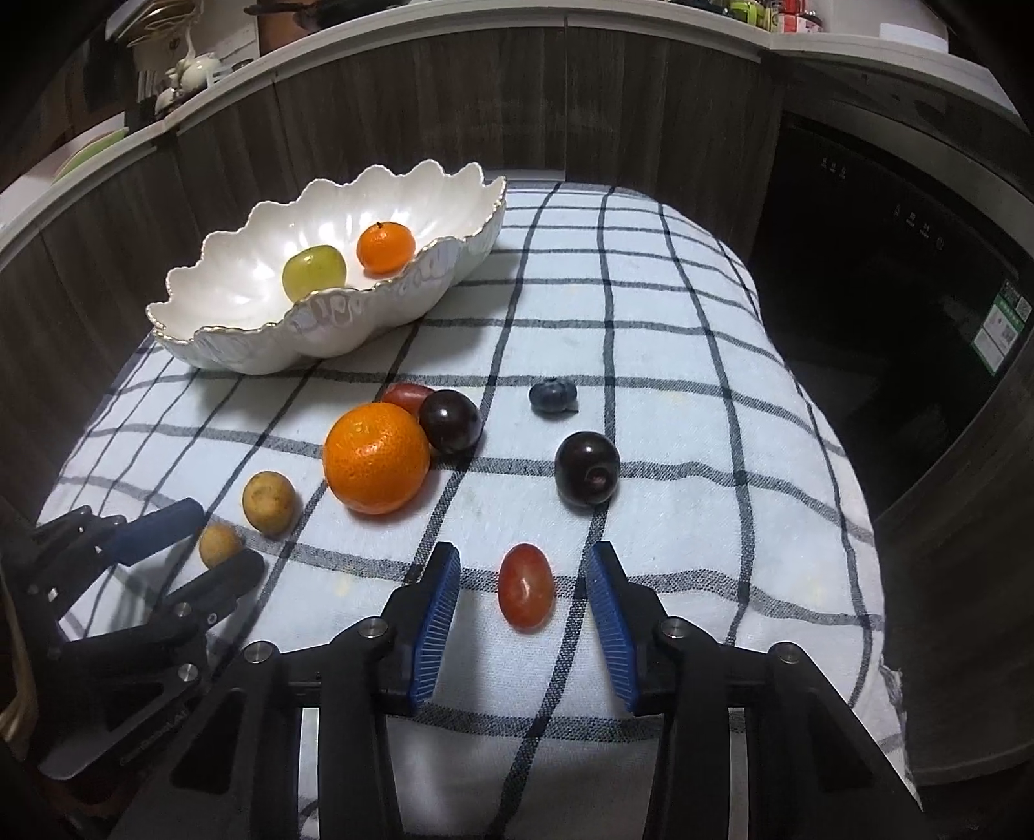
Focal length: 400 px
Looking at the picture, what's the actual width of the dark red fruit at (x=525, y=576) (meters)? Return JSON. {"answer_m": 0.019}
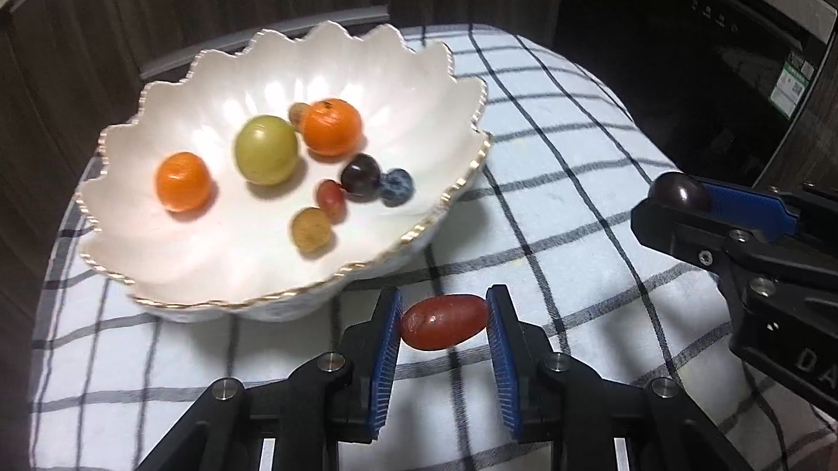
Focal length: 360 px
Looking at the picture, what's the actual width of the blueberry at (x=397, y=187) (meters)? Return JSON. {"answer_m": 0.022}
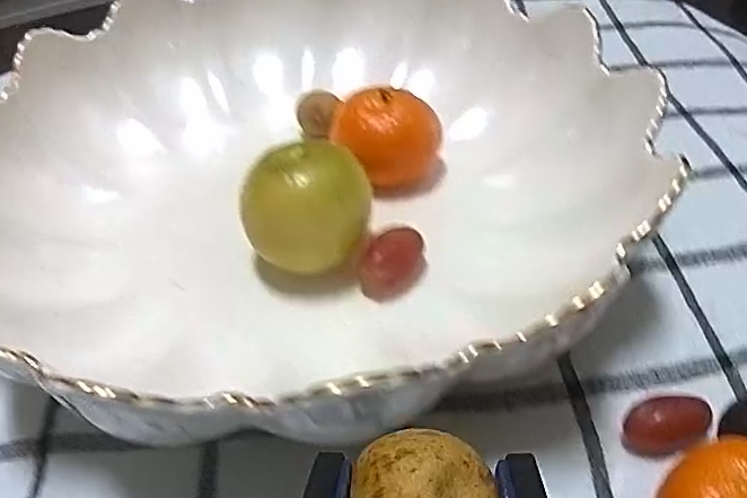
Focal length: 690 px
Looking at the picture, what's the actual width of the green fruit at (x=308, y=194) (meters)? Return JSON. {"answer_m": 0.044}
